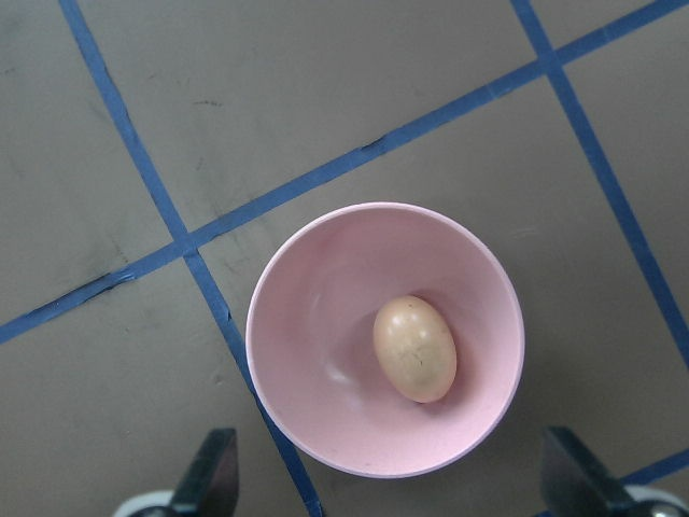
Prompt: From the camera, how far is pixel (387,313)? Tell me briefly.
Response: About 0.266 meters from the camera.

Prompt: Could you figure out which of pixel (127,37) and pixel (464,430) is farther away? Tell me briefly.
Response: Pixel (127,37), it's more distant.

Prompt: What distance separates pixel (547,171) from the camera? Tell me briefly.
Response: Looks like 0.287 meters.

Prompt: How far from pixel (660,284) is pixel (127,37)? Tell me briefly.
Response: It comes to 0.347 meters.

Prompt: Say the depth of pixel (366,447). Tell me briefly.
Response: The depth is 0.258 meters.

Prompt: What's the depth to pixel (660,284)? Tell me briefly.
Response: Roughly 0.285 meters from the viewpoint.

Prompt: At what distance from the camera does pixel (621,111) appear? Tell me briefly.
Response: It's roughly 0.283 meters from the lens.

